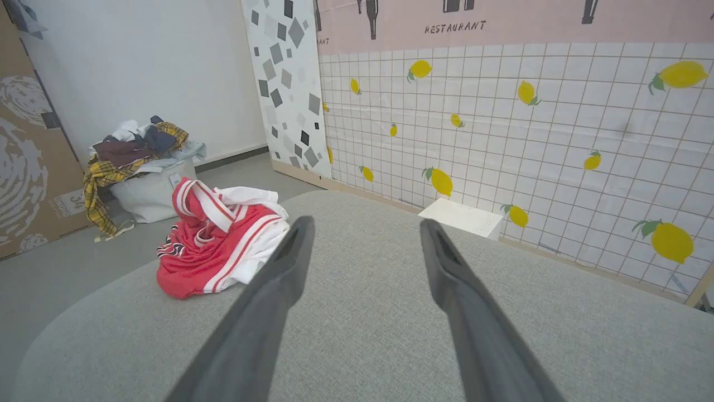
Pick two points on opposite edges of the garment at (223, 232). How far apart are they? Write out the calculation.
Real span: about 14.5 cm
Opposite edges: (214, 292), (230, 188)
Apparent span = sqrt((230 - 214)^2 + (292 - 188)^2) = 105 px
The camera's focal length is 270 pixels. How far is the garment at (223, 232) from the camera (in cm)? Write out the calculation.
Distance = focal length * real span / apparent span = 270 * 14.5 / 105 = 37.3 cm
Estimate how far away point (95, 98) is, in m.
1.347
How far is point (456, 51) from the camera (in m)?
0.770
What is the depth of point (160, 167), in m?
1.166
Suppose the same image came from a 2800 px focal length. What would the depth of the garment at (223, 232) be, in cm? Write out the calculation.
Distance = focal length * real span / apparent span = 2800 * 14.5 / 105 = 386.7 cm
